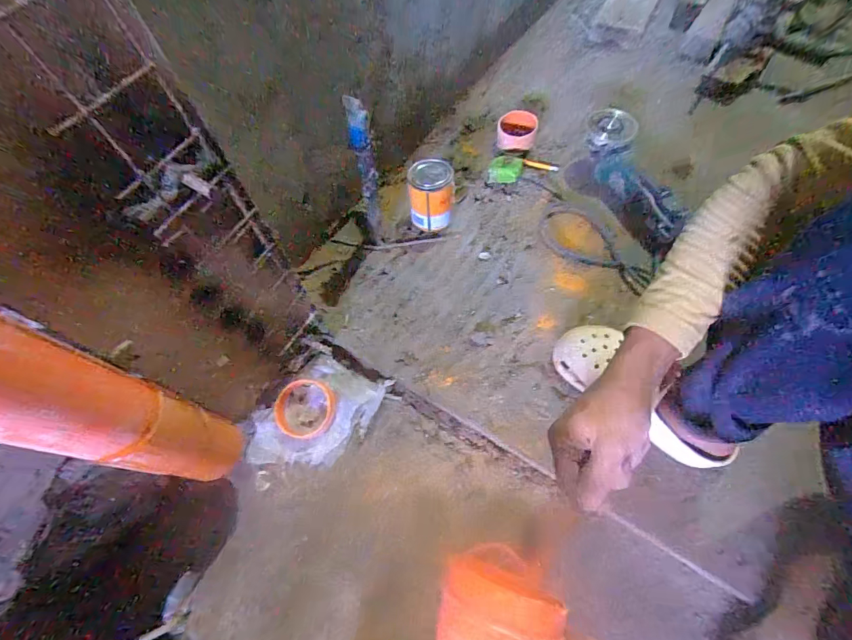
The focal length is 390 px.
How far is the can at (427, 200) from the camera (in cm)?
71.3
